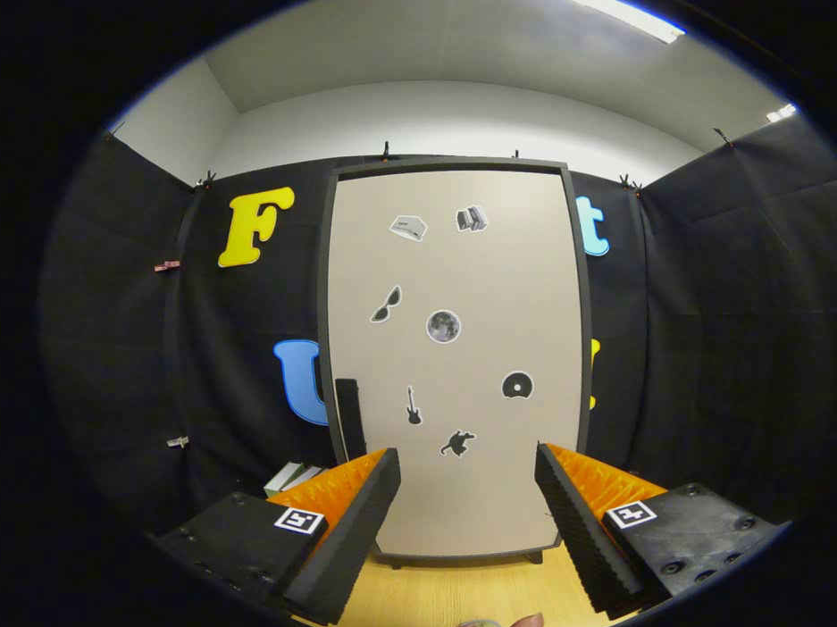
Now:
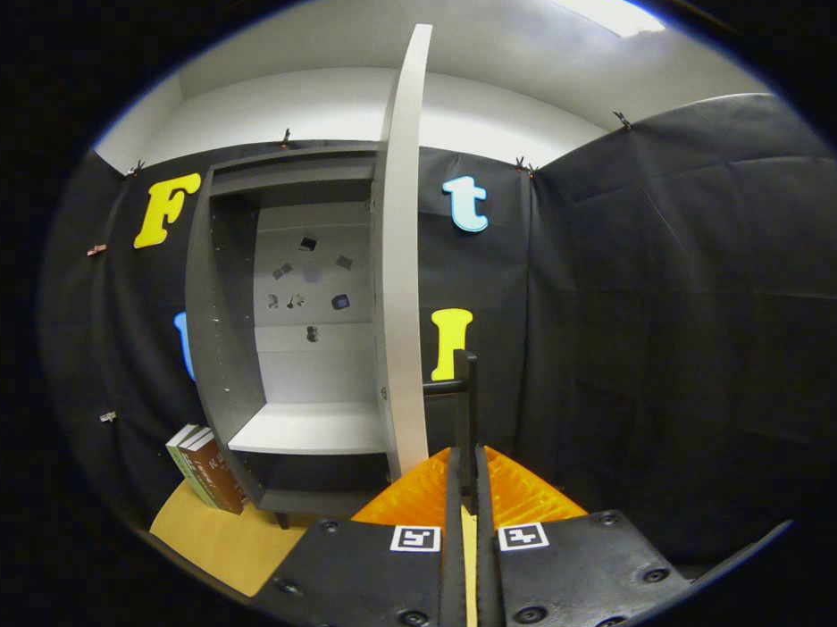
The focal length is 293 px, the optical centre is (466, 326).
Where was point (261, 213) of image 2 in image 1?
hidden
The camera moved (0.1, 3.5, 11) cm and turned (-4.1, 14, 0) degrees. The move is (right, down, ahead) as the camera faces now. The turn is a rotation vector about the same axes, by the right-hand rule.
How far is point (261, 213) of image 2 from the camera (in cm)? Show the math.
Match in image 1: hidden, so can't triangulate
Estimated depth ~ 61.2 cm
